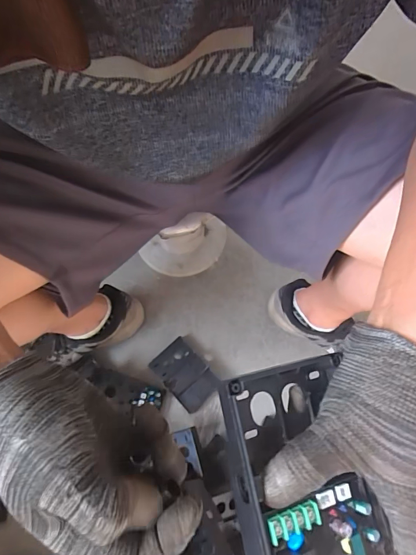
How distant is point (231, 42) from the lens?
0.896 ft

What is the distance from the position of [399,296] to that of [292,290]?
454 millimetres

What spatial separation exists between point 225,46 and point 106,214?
0.806 feet

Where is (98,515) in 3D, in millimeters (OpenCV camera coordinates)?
(-52, 114, 181)

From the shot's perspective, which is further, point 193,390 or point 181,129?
point 193,390

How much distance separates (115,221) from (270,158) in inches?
7.91

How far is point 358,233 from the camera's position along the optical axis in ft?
1.286

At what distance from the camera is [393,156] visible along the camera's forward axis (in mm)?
344

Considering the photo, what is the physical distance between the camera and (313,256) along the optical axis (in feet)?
1.483

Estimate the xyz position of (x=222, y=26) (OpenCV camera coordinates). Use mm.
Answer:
(10, -171, 257)

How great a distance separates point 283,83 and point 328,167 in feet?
0.423

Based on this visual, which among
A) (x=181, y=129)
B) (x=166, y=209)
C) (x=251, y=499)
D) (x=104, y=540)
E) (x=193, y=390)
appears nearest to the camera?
(x=104, y=540)

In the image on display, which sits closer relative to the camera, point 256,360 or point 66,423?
point 66,423

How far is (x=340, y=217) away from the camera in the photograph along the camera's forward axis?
1.291 feet

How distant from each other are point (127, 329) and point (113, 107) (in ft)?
1.610

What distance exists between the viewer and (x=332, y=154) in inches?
15.13

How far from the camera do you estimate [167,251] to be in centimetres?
82.3

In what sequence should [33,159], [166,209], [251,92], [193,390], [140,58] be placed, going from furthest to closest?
[193,390] > [166,209] > [33,159] > [251,92] > [140,58]

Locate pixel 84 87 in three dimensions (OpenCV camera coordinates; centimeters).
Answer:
(-9.6, -14.8, 29.3)

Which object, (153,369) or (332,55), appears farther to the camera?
(153,369)

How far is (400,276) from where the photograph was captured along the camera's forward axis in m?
0.252

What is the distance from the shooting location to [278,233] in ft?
1.555

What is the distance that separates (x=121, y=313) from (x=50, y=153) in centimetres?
34.3
